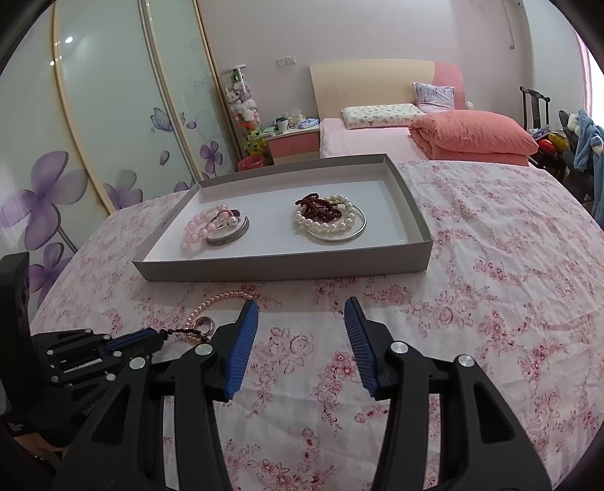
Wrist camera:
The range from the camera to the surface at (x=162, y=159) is 122.8 centimetres.
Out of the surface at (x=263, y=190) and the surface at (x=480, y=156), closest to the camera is the surface at (x=263, y=190).
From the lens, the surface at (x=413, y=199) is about 21.9 centimetres away.
